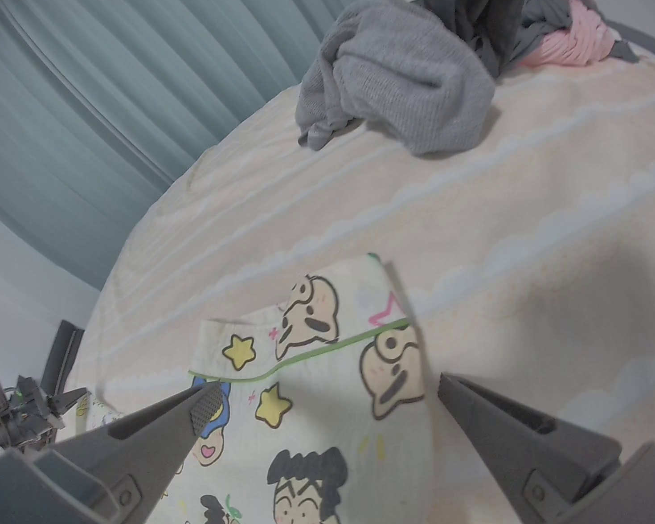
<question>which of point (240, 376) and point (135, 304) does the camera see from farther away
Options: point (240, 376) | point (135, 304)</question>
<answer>point (135, 304)</answer>
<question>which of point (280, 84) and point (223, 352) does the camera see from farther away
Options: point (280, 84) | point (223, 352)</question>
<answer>point (280, 84)</answer>
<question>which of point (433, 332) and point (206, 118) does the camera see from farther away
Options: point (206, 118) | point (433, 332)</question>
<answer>point (206, 118)</answer>
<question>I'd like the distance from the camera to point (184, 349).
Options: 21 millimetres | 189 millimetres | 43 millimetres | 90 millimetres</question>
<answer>189 millimetres</answer>
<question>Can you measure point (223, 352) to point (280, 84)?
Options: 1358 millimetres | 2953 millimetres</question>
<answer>1358 millimetres</answer>
